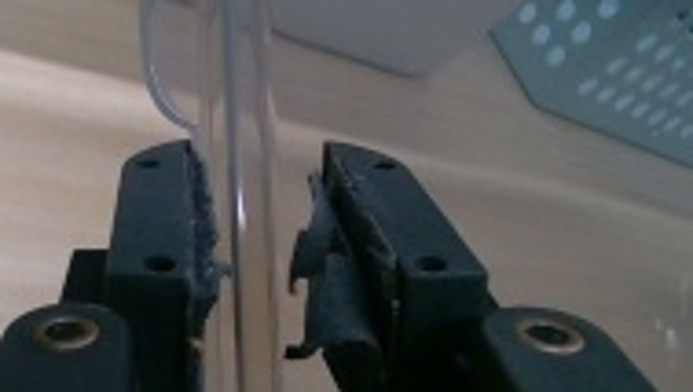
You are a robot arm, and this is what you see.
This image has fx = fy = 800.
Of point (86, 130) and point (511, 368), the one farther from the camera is point (86, 130).
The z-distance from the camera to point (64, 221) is 175 millimeters.
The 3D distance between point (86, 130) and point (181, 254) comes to 130 millimeters.
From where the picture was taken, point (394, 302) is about 79 millimeters away.
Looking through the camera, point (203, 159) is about 108 millimeters away.
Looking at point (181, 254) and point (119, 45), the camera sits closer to point (181, 254).
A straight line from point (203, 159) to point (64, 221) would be 82 millimeters long.
